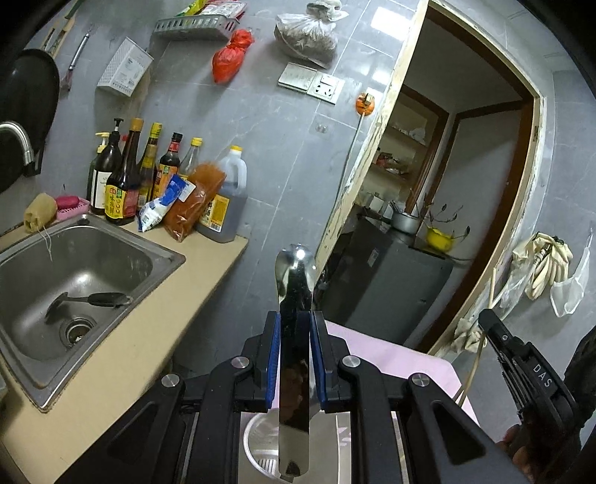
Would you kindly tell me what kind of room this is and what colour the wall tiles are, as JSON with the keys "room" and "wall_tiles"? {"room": "kitchen", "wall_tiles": "grey"}
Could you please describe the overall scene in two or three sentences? This is a kitchen with grey tiled walls, a metal sink set into a beige counter, and a row of bottles against the wall. A black gripper in the foreground holds a shiny metal utensil upright above a pink surface. On the right, an opening in the wall shows another room with a dark cabinet and some pots.
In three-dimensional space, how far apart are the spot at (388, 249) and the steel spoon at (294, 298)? 102.7 centimetres
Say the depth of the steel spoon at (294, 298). 11.4 centimetres
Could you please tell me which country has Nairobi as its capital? Kenya
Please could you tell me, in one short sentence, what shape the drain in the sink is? The drain is round.
